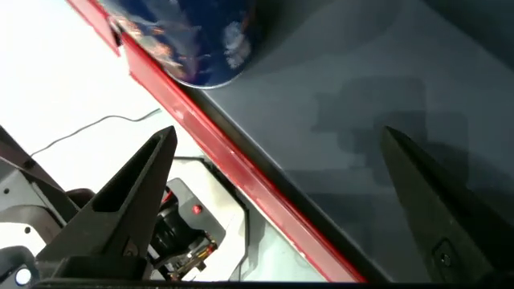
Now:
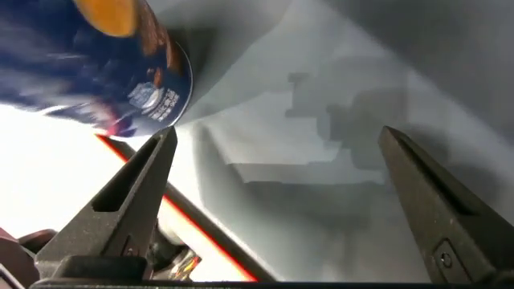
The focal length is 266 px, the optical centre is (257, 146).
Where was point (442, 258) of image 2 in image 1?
on the gripper
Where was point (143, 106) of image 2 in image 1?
[227, 46]
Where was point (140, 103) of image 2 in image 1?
[226, 43]
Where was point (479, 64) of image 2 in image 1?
out of view
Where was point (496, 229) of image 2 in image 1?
on the gripper
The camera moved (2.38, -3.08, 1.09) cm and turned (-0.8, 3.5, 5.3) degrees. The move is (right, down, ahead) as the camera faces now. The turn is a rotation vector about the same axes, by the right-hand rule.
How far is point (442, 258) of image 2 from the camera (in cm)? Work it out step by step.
Match in image 1: it moves with the camera, so can't triangulate
Depth by eye ≈ 8.0 cm
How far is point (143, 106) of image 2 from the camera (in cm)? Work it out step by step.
Match in image 1: (227, 46)
Lens distortion: small
With the camera's turn undone = (227, 46) rotated by (0.8, -3.5, -5.3) degrees = (201, 45)
Shift in y = 45 − 106 = -61 px
Pixels from centre = 45 − 146 = -101 px
Depth = (focal length × move down − pixels from centre × move ahead) ÷ shift = (266 × (-3.08) − (-101) × 1.09) ÷ (-61) = (-819.28 − (-110.09)) ÷ (-61) = -709.19 ÷ (-61) = 11.6 cm
